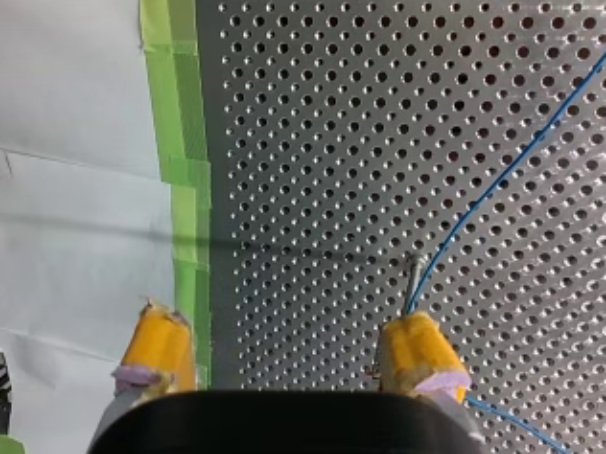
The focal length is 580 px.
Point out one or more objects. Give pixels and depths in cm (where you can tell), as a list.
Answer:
- perforated table (332, 142): 49.0 cm
- blue cable (532, 146)

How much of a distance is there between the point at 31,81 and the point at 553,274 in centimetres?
50.2

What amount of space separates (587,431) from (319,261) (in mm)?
290

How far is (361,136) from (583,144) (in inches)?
6.53

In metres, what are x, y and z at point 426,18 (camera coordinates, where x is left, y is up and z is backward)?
(-0.091, 0.154, -0.436)

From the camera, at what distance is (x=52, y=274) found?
648 mm

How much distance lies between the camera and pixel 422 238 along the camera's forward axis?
50.3 centimetres

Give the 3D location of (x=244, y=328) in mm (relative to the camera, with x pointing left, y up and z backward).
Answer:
(60, -105, -591)

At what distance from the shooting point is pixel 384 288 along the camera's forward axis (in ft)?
1.743

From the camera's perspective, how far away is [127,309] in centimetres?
63.1

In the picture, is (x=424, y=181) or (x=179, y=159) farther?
(x=179, y=159)

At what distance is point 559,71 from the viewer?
428mm

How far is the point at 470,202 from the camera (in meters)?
0.484

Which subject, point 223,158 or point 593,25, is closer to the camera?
point 593,25

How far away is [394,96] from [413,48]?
3.8cm

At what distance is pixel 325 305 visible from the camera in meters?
0.555

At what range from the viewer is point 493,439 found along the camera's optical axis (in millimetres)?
565

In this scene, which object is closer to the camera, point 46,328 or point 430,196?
point 430,196
